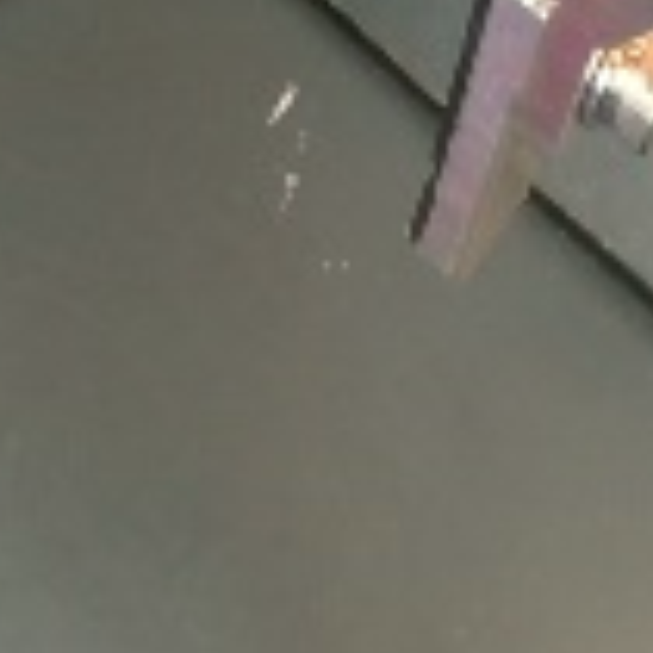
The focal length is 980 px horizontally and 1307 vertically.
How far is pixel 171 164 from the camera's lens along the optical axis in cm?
35.5

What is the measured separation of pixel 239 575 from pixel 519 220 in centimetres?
14.4

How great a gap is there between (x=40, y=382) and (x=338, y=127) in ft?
0.441

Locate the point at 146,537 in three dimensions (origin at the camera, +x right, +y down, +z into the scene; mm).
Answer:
(-55, 48, 299)

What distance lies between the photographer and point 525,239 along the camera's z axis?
0.362 meters

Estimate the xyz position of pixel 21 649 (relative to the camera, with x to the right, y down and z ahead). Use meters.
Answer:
(-0.088, 0.070, 0.281)

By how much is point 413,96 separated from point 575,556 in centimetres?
14.2

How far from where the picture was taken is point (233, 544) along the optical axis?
0.992ft

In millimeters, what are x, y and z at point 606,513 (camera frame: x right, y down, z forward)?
(85, 42, 324)

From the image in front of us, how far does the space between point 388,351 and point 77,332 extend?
0.343 feet

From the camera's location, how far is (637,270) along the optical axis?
35.0 centimetres

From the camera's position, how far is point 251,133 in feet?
1.198

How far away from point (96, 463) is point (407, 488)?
0.098 meters

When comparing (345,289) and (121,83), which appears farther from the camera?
(121,83)

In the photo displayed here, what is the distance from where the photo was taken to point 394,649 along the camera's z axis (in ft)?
0.977

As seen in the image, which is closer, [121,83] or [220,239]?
[220,239]

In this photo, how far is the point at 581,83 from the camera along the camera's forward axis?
11.3 cm

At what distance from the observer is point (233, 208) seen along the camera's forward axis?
1.151 ft

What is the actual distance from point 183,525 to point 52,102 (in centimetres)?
13.7

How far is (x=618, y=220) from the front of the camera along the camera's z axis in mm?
352
